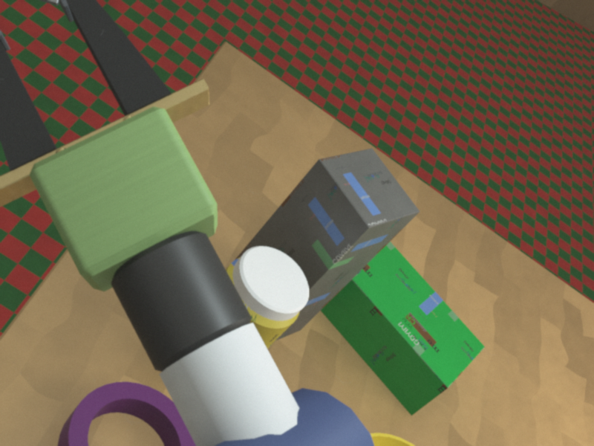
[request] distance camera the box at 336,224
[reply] 708 millimeters from the camera.
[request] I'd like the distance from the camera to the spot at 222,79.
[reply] Roughly 1054 millimeters from the viewpoint.
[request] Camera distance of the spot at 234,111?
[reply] About 1026 millimeters.
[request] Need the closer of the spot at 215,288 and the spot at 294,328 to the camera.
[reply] the spot at 215,288
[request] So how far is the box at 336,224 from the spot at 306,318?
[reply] Around 154 millimeters.
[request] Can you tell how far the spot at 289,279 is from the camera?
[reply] The depth is 692 millimeters.
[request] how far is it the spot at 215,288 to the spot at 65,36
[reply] I'd say 1735 millimeters.
